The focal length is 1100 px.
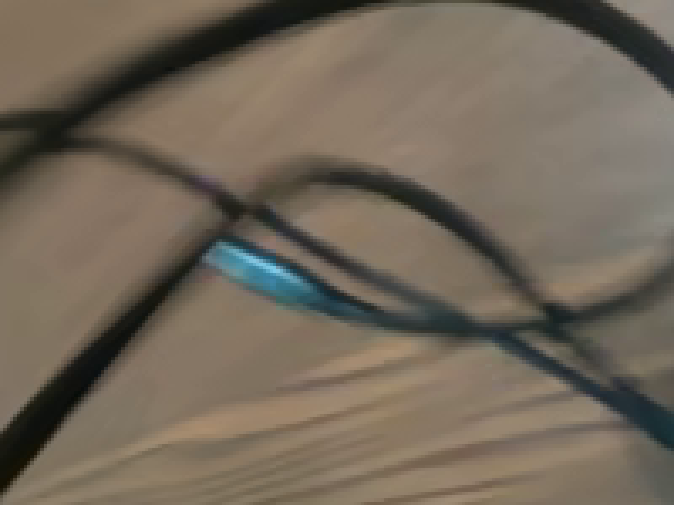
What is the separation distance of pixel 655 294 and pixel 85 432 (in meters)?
0.28

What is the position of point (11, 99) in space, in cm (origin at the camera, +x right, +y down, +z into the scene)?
(-16.3, -7.7, 53.5)

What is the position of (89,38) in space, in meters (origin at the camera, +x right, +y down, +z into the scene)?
(-0.113, -0.098, 0.487)

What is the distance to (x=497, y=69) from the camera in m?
0.34

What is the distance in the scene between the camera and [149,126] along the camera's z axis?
457 millimetres

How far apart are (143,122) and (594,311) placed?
222 mm

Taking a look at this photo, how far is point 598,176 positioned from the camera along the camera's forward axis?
1.038 feet

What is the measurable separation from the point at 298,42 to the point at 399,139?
6.1 centimetres

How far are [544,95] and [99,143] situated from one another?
229mm

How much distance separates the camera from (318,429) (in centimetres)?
39.6

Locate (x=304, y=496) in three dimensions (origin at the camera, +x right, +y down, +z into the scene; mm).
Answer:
(-12, 86, 402)

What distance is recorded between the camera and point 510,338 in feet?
1.11

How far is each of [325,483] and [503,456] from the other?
0.08m

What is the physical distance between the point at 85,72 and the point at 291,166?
0.14 meters

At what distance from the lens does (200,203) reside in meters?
0.44

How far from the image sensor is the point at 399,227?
367 mm

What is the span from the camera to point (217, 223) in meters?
0.43

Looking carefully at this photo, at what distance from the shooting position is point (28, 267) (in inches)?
20.68
